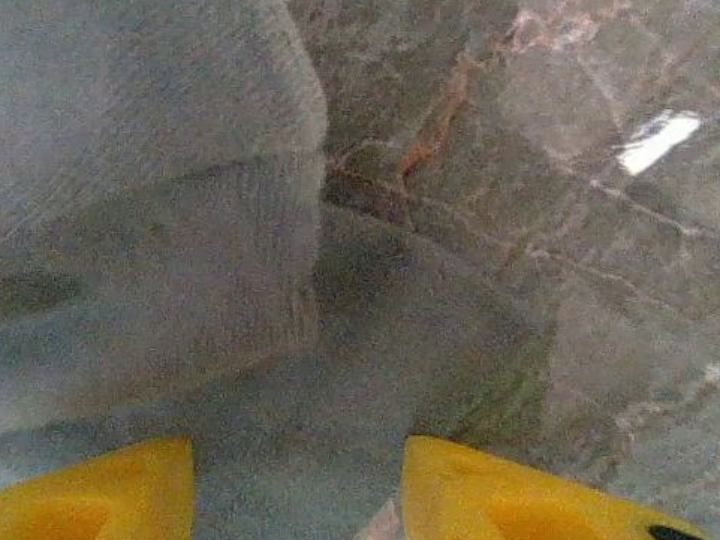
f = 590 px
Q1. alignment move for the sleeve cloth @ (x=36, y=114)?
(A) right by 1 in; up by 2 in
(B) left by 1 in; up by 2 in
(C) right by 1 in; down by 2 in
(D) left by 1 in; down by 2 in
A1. (B) left by 1 in; up by 2 in

